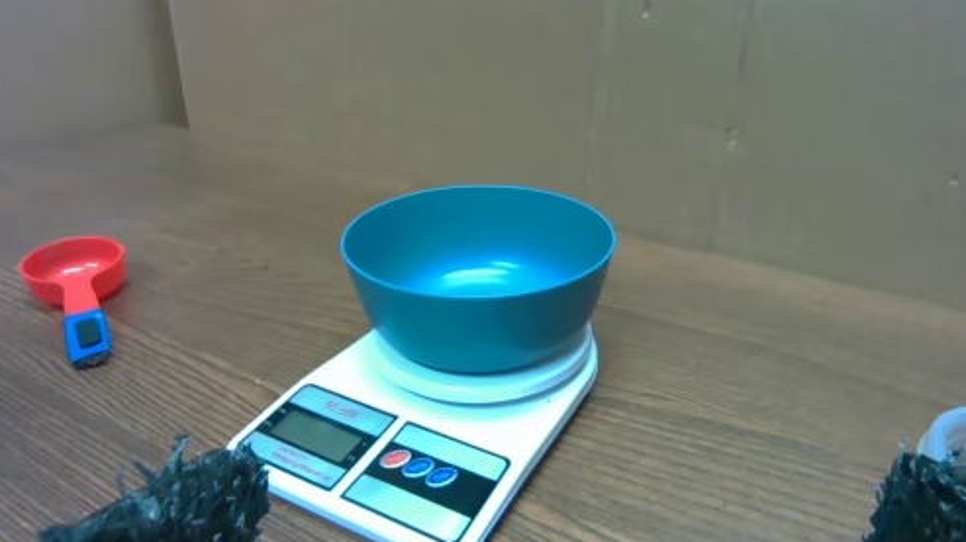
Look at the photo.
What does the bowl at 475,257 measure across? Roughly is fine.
14 cm
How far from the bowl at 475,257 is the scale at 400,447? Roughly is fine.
17 cm
